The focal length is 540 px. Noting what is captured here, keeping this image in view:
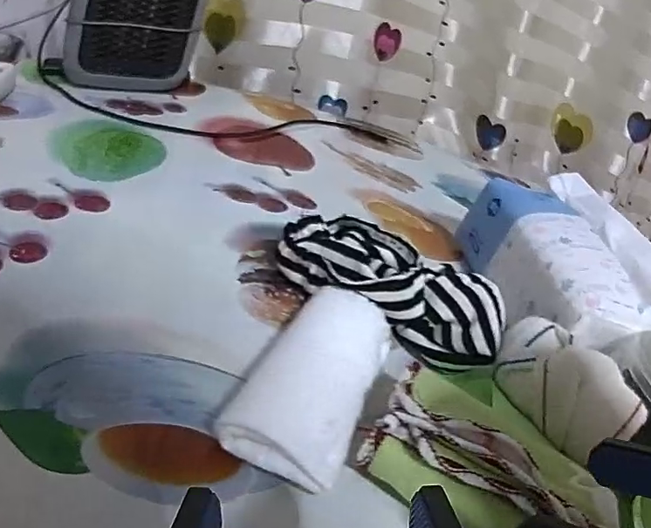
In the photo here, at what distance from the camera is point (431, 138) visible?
73.3 centimetres

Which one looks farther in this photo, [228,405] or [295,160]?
[295,160]

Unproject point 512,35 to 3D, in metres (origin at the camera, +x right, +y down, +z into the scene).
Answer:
(0.239, -0.307, 0.629)

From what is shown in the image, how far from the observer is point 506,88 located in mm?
677

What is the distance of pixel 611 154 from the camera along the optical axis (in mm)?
713

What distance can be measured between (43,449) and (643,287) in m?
0.303

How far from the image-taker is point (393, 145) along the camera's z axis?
530 mm

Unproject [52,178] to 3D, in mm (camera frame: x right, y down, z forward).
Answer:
(-163, -58, 294)

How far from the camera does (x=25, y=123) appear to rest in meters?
0.347

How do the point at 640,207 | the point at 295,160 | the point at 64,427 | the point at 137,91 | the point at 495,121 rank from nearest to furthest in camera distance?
the point at 64,427, the point at 295,160, the point at 137,91, the point at 495,121, the point at 640,207

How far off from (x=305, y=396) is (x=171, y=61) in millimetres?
367

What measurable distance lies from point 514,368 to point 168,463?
155 mm

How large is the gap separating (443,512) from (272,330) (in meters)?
0.155

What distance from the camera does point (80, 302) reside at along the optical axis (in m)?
0.219

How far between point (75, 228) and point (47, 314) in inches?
2.67

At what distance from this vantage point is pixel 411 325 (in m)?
0.262

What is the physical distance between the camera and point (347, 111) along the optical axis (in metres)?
0.652

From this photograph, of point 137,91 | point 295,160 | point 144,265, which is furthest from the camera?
point 137,91

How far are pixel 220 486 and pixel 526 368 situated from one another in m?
0.142

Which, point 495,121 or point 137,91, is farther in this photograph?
point 495,121

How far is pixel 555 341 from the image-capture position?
9.07 inches

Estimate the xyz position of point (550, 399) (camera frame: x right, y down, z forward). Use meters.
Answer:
(0.100, 0.057, 0.218)

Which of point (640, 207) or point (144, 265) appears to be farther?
point (640, 207)
